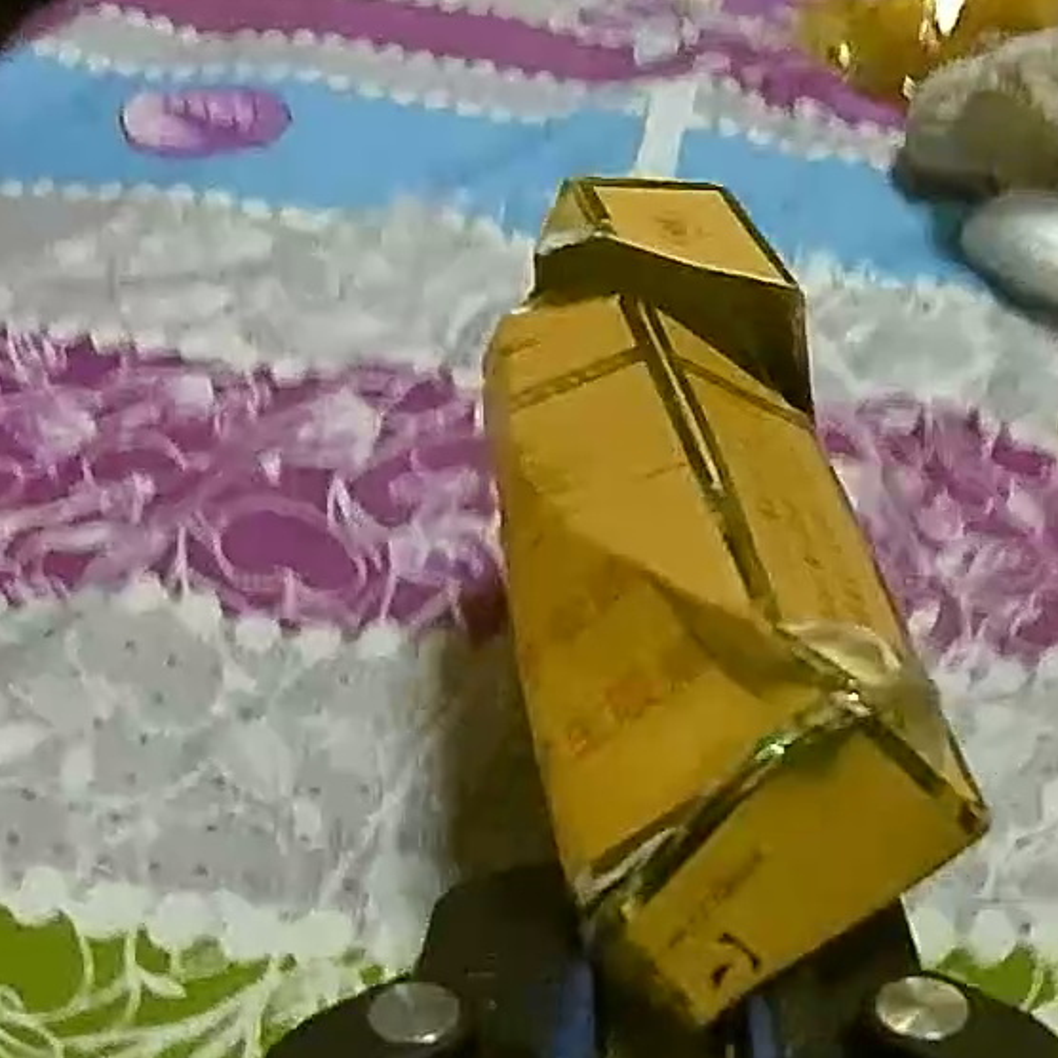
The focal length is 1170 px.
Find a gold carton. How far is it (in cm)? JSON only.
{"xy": [703, 583], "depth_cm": 9.2}
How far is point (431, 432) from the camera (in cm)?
19.9
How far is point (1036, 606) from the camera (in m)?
0.195
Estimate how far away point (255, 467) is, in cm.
18.4
